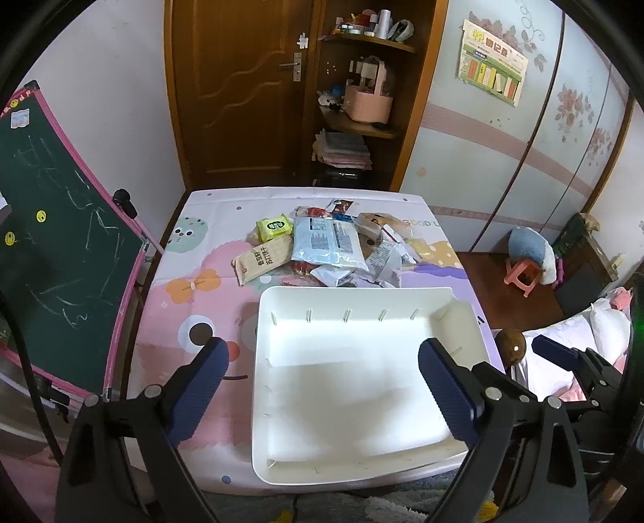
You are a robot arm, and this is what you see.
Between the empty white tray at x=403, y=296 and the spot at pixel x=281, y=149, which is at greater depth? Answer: The spot at pixel x=281, y=149.
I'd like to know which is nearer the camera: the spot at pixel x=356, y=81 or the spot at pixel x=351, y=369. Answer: The spot at pixel x=351, y=369.
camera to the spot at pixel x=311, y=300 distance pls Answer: 350 millimetres.
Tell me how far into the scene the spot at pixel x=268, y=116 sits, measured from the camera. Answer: 1290 millimetres.
